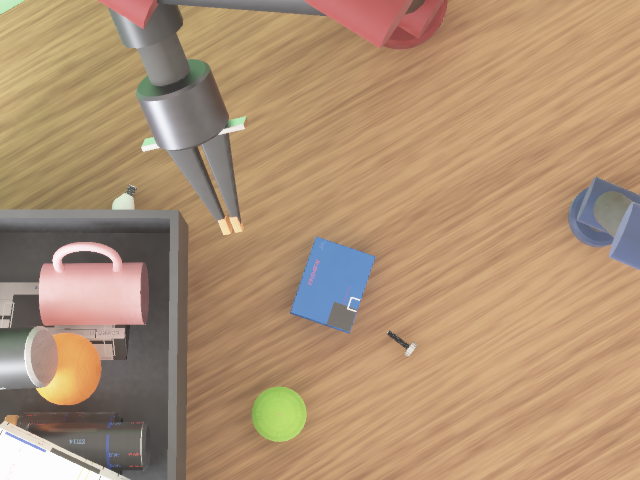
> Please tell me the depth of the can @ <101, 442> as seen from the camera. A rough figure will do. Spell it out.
seven feet
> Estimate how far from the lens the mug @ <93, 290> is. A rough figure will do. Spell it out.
seven feet
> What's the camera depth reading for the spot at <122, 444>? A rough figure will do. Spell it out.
seven feet
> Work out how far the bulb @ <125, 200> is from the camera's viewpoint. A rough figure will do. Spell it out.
seven feet
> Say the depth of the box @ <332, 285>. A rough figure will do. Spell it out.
seven feet
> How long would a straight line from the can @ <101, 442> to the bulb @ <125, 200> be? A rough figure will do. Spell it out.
one foot
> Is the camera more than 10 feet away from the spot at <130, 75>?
no
